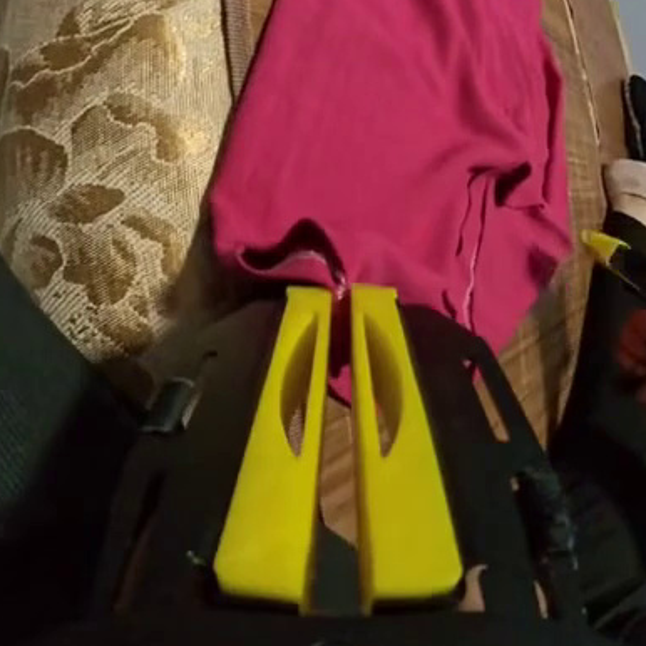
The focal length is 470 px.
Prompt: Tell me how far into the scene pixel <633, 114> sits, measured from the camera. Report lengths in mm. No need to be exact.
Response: 1555 millimeters

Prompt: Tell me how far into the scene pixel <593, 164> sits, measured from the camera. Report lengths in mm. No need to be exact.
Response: 1109 millimeters

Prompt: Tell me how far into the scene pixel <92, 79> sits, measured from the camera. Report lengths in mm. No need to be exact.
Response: 299 millimeters

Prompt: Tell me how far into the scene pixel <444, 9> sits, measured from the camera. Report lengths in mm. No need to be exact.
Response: 518 millimeters

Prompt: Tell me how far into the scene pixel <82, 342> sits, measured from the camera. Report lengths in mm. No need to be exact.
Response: 316 millimeters

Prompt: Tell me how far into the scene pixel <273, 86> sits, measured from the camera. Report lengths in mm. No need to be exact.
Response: 351 millimeters

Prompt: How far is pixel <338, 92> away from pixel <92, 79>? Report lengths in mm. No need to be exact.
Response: 223 millimeters

